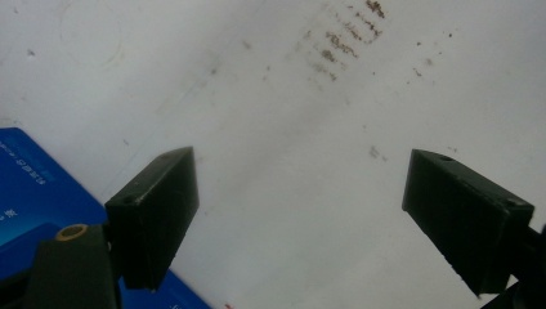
Looking at this photo, what's the depth of point (x=321, y=237)? [m] Tell me briefly. In camera coordinates, point (x=321, y=237) has a depth of 0.231 meters.
Looking at this photo, what's the depth of point (x=263, y=99)? [m] Tell me briefly. In camera coordinates, point (x=263, y=99) has a depth of 0.213 meters.
Looking at this photo, what's the depth of point (x=66, y=189)? [m] Tell me briefly. In camera coordinates, point (x=66, y=189) has a depth of 0.221 meters.
Looking at this photo, what's the depth of point (x=465, y=135)? [m] Tell me briefly. In camera coordinates, point (x=465, y=135) has a depth of 0.208 meters.
Looking at this photo, what's the depth of point (x=144, y=95)? [m] Tell me briefly. In camera coordinates, point (x=144, y=95) has a depth of 0.219 meters.
